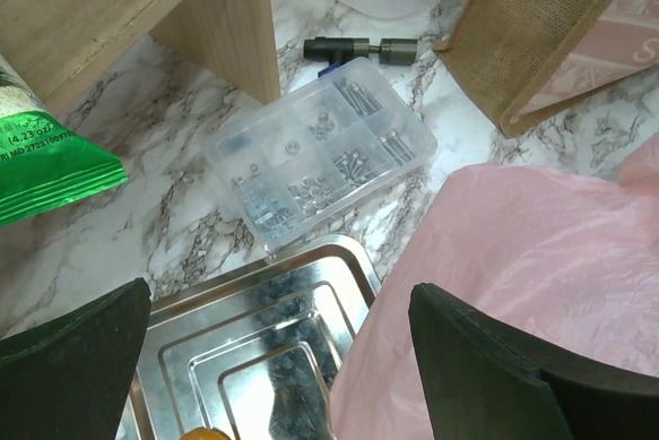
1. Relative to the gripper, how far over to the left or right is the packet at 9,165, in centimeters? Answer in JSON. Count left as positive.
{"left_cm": 10.9}
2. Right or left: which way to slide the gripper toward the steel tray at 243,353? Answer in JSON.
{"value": "left"}
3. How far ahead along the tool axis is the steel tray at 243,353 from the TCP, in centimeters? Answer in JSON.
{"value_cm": 10.0}
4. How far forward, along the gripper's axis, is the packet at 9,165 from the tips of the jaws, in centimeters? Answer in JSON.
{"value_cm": 5.3}
